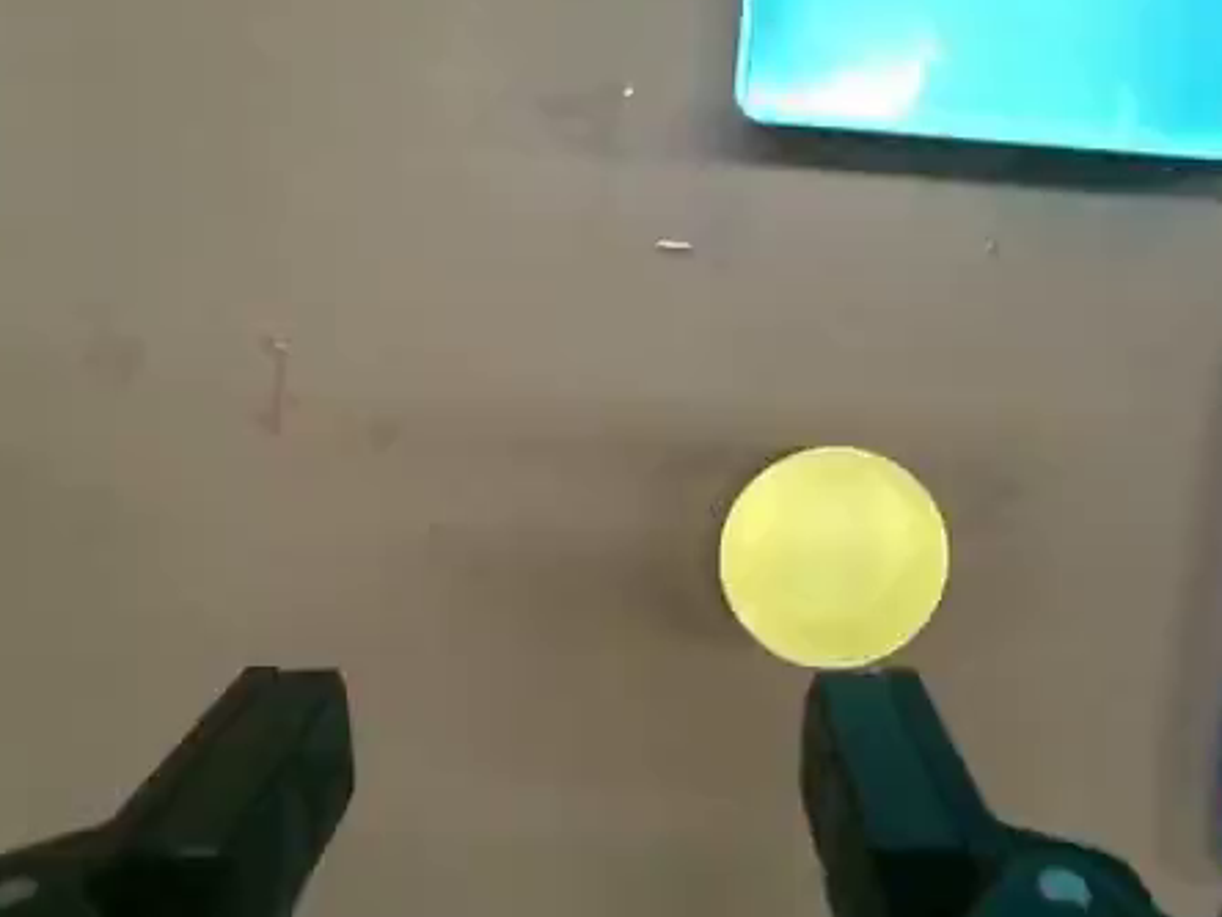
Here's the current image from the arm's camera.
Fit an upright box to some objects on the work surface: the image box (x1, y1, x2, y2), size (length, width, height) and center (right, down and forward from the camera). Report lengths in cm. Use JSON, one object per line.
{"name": "yellow round lid", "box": [721, 446, 950, 669], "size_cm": [11.9, 11.5, 3.5], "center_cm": [12.0, 5.0, 58.6]}

